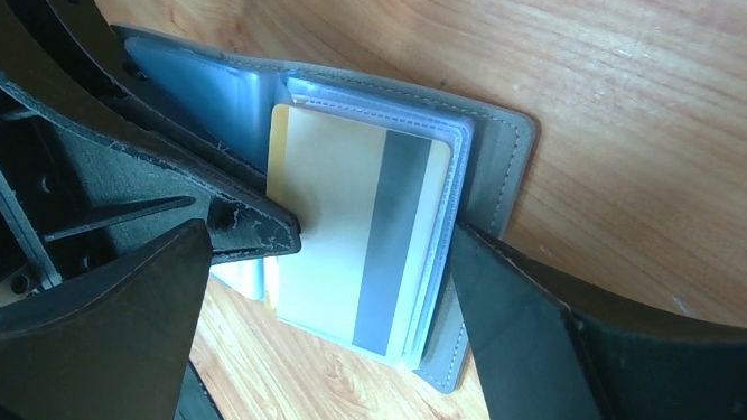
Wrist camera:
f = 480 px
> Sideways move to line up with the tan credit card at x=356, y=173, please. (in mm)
12 to the right
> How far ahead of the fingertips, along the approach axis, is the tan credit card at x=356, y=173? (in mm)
12
